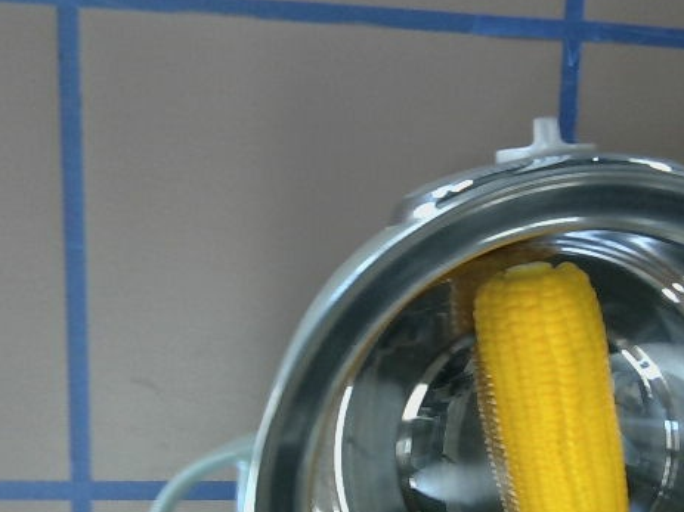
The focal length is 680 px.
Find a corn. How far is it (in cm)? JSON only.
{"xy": [545, 384], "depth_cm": 25.9}
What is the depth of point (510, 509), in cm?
29.2
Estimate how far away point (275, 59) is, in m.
0.328
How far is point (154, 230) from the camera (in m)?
0.331
